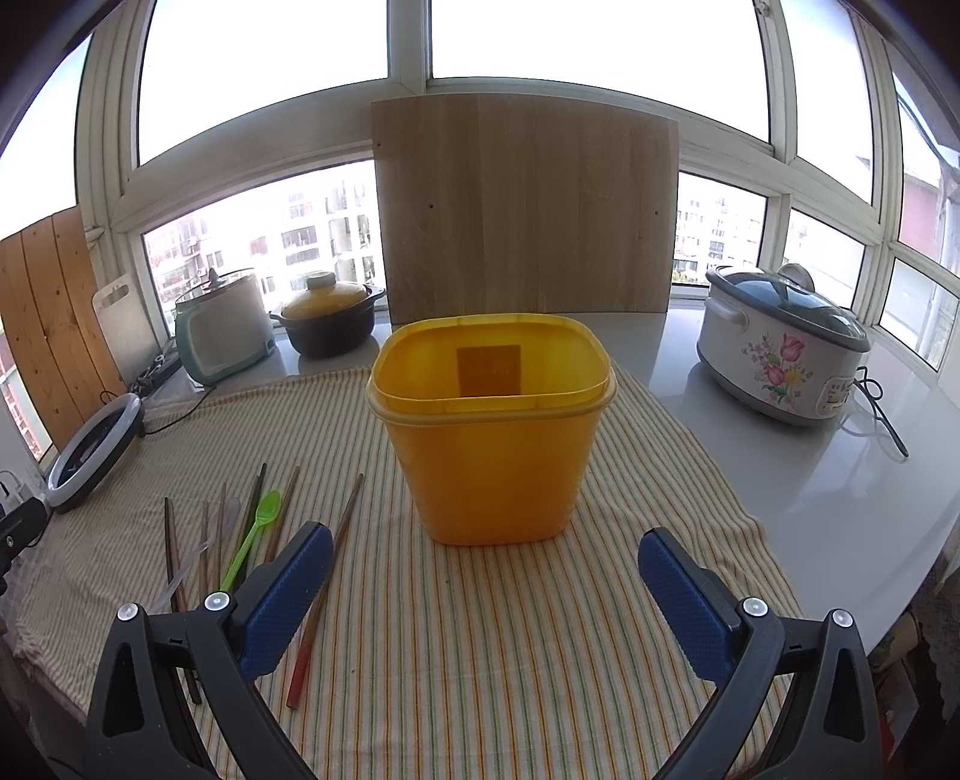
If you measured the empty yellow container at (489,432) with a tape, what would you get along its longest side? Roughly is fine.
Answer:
172 mm
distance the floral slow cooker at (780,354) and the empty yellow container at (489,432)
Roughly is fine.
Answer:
376 mm
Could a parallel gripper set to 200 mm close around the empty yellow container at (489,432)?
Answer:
yes
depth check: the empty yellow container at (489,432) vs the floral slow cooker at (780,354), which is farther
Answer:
the floral slow cooker
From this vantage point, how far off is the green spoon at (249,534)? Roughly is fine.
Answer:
261 mm
